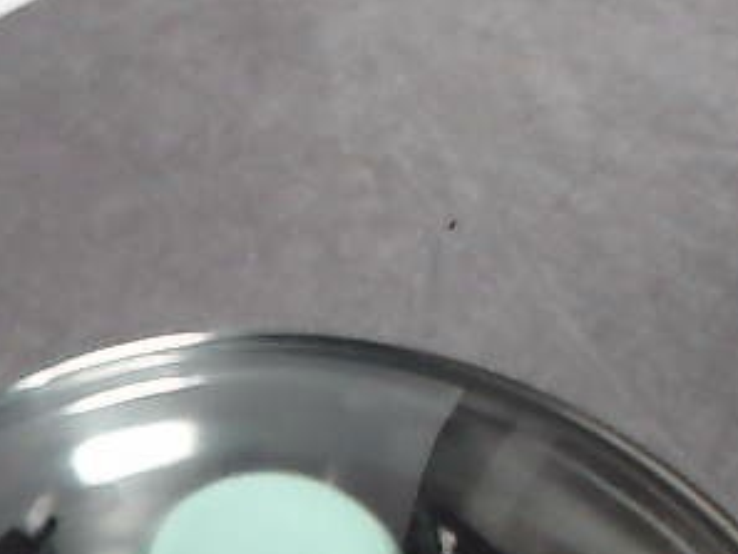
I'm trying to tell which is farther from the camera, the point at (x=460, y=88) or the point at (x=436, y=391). The point at (x=460, y=88)
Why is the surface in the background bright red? The background surface isn't red; it is a mottled grey.
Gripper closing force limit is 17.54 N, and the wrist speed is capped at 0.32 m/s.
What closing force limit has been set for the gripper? The gripper's closing force limit is 17.54 N.
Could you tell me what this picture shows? It shows a shiny, dark rounded object with a pale mint-green disc-like area at the bottom of the view, set against a mottled grey surface with a small dark speck on it.
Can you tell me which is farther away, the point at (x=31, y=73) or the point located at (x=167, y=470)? The point at (x=31, y=73)
